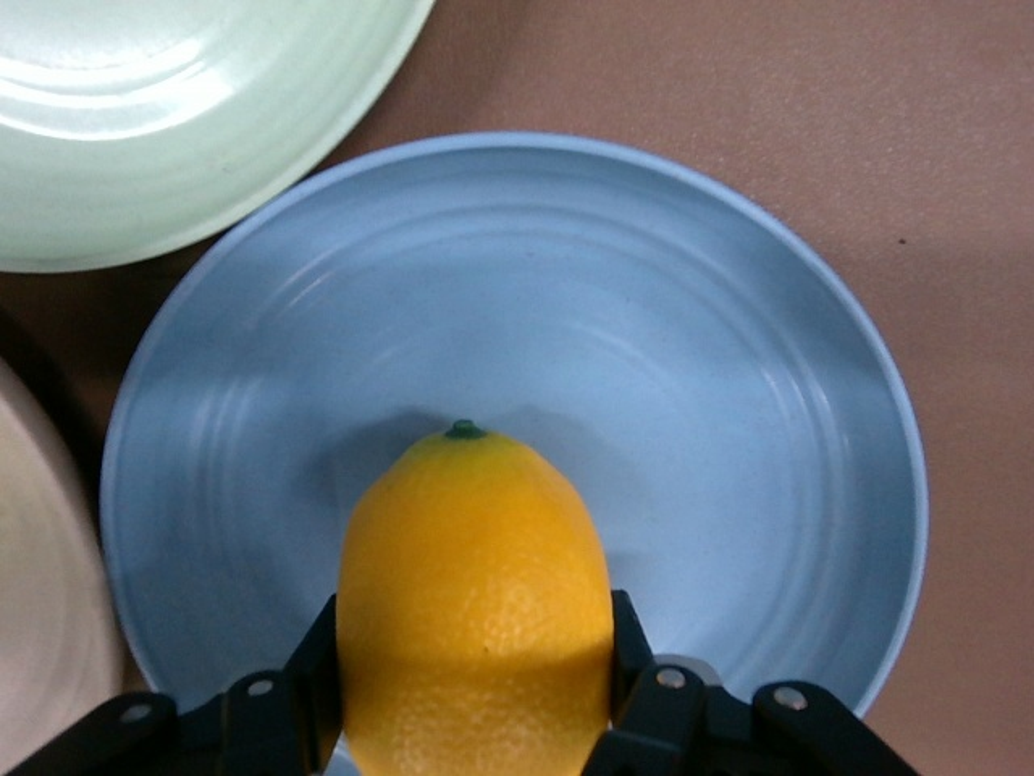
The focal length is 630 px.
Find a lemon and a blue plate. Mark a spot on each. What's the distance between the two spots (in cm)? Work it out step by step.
Lemon: at (475, 621), depth ≈ 11.4 cm
Blue plate: at (575, 295), depth ≈ 15.3 cm
Gap across the image ≈ 6.9 cm
Depth gap = 15.3 - 11.4 = 3.9 cm
Total distance = √(gap across the image² + depth gap²) = √(6.9² + 3.9²) = 7.9 cm
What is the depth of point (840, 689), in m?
0.16
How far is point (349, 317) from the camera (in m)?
0.15
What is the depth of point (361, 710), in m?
0.12
